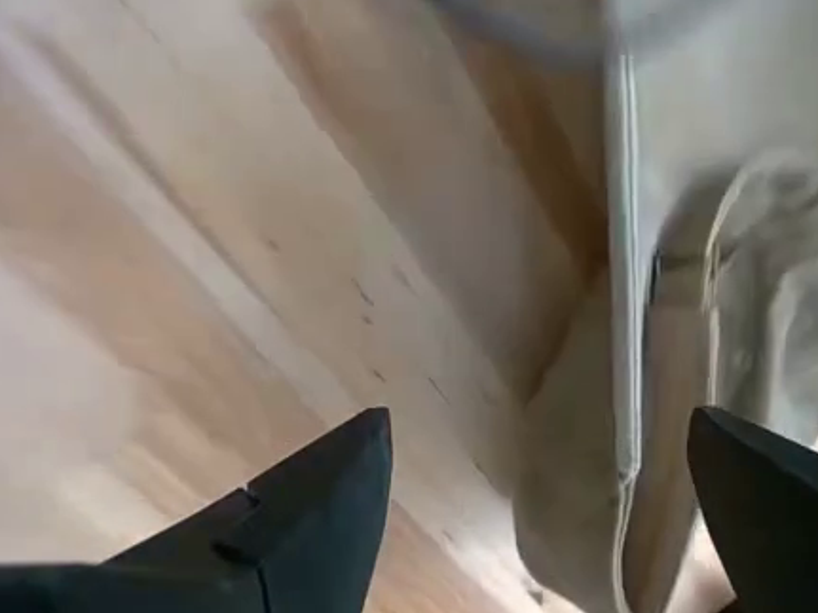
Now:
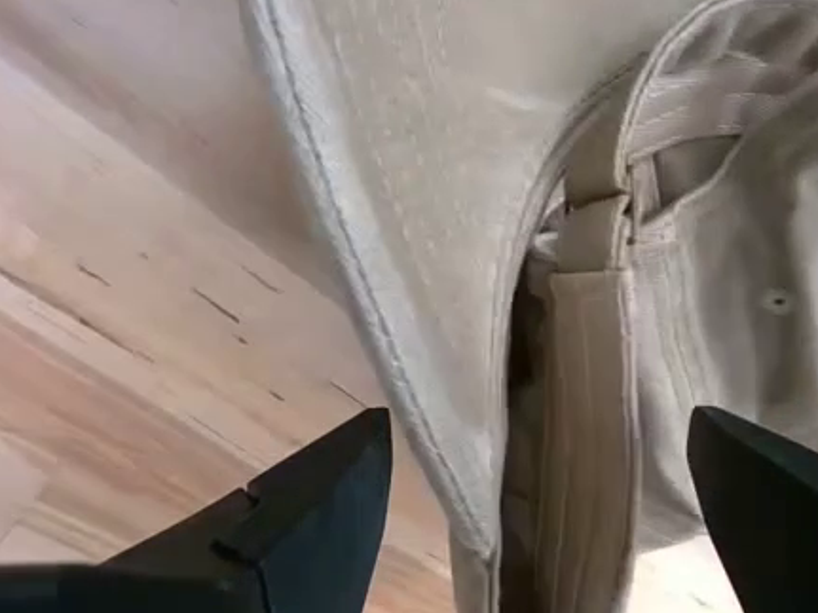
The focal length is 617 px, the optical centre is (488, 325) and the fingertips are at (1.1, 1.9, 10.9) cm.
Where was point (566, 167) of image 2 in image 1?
[664, 240]
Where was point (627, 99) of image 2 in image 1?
[712, 205]
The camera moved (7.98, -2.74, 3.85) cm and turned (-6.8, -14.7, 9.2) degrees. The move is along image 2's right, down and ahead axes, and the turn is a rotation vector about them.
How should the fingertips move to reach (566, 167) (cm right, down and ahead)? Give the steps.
Match in image 1: (664, 240)
Lens distortion: small
Corrected for the turn = (664, 240) rotated by (6.8, 14.7, -9.2) degrees = (835, 104)
Shift in x = 835 − 566 = 269 px
Pixels from centre = 835 − 488 = 347 px
Depth = (focal length × move right − pixels from centre × move ahead) / shift = (617 × 7.98 − 347 × 3.85) / 269 = (4923.66 − 1335.95) / 269 = 3587.71 / 269 = 13.3 cm
Right of the camera = (x − centre x) × depth / focal length = (566 − 488) × 13.3 / 617 = 1.7 cm
Down from the camera = (y − centre y) × depth / focal length = (167 − 325) × 13.3 / 617 = -3.4 cm
From the fingertips = (right, down, depth) − fingertips = (1.7, -3.4, 13.3) − (1.1, 1.9, 10.9) = (0.6, -5.3, 2.4) cm
Between the fingers? no
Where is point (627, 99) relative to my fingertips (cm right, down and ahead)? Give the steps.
Match in image 1: (712, 205)
Lens distortion: small
Corrected for the turn = (712, 205) rotated by (6.8, 14.7, -9.2) degrees = (893, 48)
Shift in x = 893 − 627 = 266 px
Pixels from centre = 893 − 488 = 405 px
Depth = (focal length × move right − pixels from centre × move ahead) / shift = (617 × 7.98 − 405 × 3.85) / 266 = (4923.66 − 1559.25) / 266 = 3364.41 / 266 = 12.6 cm
Right of the camera = (x − centre x) × depth / focal length = (627 − 488) × 12.6 / 617 = 2.8 cm
Down from the camera = (y − centre y) × depth / focal length = (99 − 325) × 12.6 / 617 = -4.6 cm
From the fingertips = (right, down, depth) − fingertips = (2.8, -4.6, 12.6) − (1.1, 1.9, 10.9) = (1.7, -6.5, 1.7) cm
Between the fingers? no
